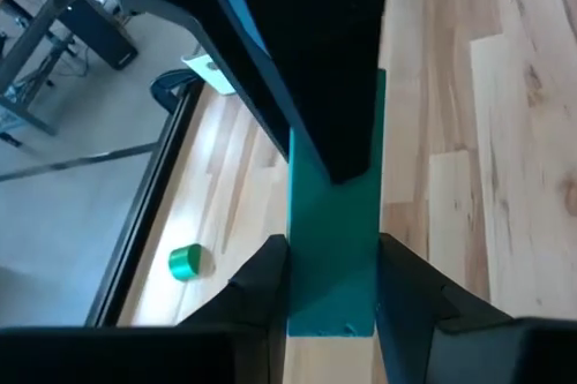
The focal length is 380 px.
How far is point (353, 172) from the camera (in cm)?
9.3
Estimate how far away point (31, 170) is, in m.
3.145
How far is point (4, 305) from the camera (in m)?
2.292
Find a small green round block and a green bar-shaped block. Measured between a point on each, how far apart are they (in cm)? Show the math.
Small green round block: pixel (184, 261), depth ≈ 42.7 cm
Green bar-shaped block: pixel (332, 210), depth ≈ 9.6 cm
Difference across the image ≈ 15.6 cm
Depth difference = 42.7 − 9.6 = 33.1 cm
Distance = √(difference across the image² + depth difference²) = √(15.6² + 33.1²) = 36.6 cm
